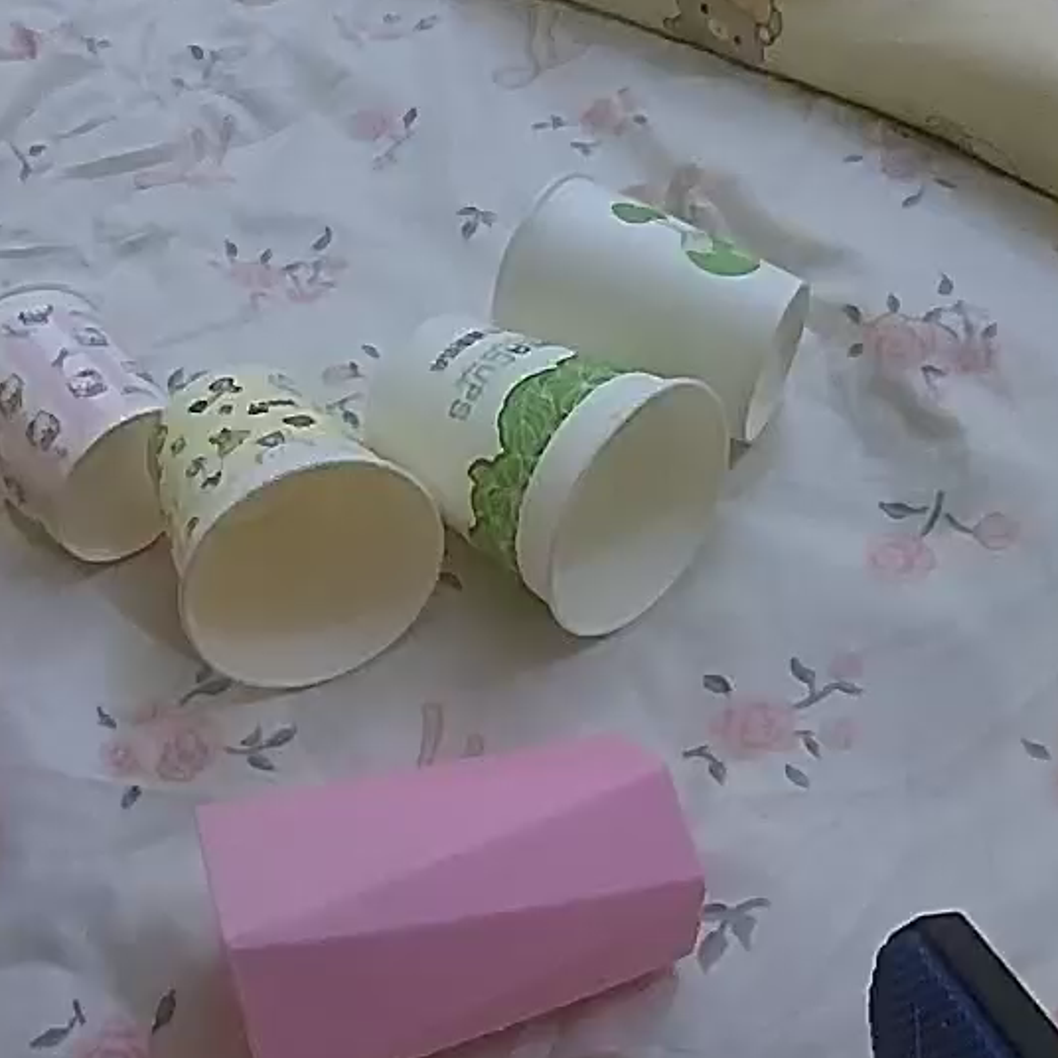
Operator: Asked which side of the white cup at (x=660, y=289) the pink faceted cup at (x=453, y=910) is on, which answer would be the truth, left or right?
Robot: left
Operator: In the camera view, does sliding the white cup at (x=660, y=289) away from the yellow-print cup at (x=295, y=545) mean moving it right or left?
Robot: right
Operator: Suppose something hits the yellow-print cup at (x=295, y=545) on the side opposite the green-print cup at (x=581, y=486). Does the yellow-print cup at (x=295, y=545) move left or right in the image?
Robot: right
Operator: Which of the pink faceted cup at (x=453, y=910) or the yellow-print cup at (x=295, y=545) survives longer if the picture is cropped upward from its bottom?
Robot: the yellow-print cup
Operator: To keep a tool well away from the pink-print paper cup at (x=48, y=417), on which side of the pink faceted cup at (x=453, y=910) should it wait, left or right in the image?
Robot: right
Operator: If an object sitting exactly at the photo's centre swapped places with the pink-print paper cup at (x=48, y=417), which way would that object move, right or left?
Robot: left
